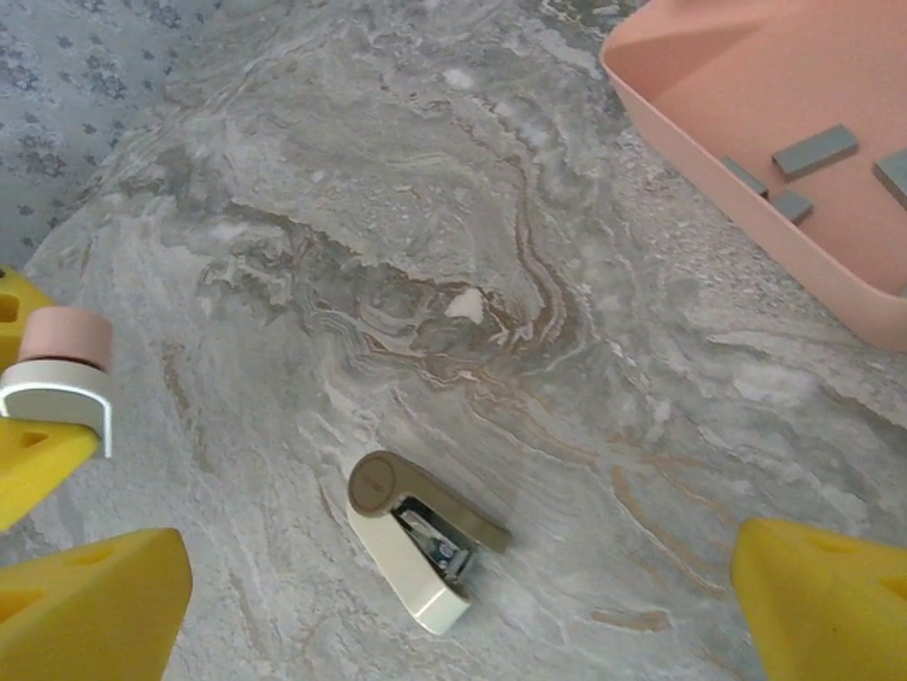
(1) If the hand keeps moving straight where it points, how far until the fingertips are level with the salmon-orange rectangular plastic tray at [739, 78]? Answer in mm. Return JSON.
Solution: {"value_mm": 213}
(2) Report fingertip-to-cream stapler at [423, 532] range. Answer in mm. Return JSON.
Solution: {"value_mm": 115}
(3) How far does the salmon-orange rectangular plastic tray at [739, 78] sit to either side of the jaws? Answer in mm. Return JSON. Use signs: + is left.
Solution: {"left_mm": -132}
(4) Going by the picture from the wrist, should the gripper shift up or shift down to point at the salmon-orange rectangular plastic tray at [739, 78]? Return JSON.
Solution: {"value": "up"}
